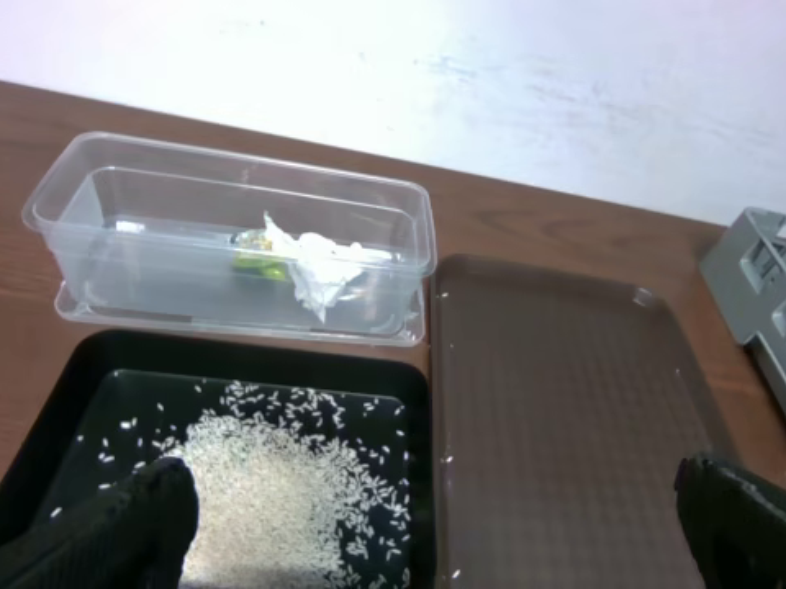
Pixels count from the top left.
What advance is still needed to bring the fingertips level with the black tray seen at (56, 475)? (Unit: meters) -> 0.201 meters
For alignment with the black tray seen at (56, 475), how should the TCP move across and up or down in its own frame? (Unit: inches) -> 10.3 inches left, 7.9 inches down
